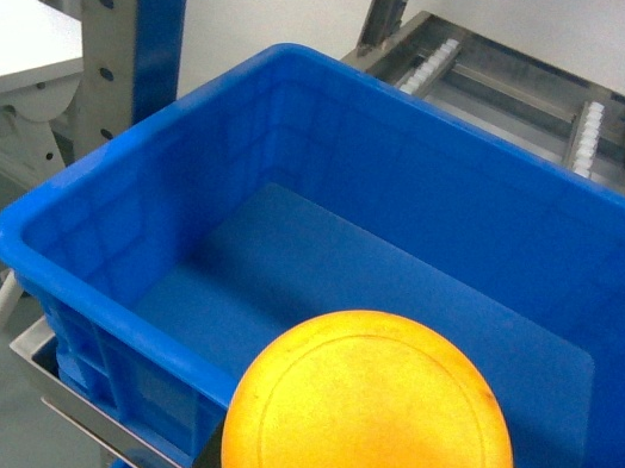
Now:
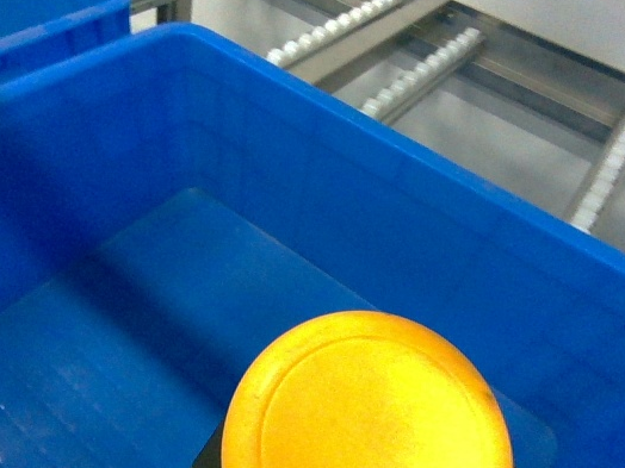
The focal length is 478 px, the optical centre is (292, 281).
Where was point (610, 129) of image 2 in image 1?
[569, 124]
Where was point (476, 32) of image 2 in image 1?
[455, 43]
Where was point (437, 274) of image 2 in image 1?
[505, 238]
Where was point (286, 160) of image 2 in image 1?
[377, 154]
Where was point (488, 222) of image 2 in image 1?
[554, 194]
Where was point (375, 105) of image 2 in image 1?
hidden
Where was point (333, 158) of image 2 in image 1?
[424, 152]
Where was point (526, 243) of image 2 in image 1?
[583, 207]
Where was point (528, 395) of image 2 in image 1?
[571, 328]
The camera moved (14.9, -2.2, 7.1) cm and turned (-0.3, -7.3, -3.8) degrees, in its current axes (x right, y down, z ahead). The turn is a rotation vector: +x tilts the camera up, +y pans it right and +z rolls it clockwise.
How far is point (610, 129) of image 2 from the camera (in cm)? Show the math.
Same point in image 1: (569, 124)
Lens distortion: small
With the camera's turn undone = (569, 124) rotated by (0.3, 7.3, 3.8) degrees = (669, 129)
Disparity in x = 669 - 610 = 59 px
Pixels from centre = 669 - 292 = 377 px
Depth = (focal length * move right - pixels from centre * move ahead) / disparity = (478 * 14.9 - 377 * 7.1) / 59 = (7122.2 - 2676.7) / 59 = 4445.5 / 59 = 75.3 cm
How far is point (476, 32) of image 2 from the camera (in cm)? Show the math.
Same point in image 1: (455, 43)
Lens distortion: small
With the camera's turn undone = (455, 43) rotated by (0.3, 7.3, 3.8) degrees = (544, 40)
Disparity in x = 544 - 476 = 68 px
Pixels from centre = 544 - 292 = 252 px
Depth = (focal length * move right - pixels from centre * move ahead) / disparity = (478 * 14.9 - 252 * 7.1) / 68 = (7122.2 - 1789.2) / 68 = 5333 / 68 = 78.4 cm
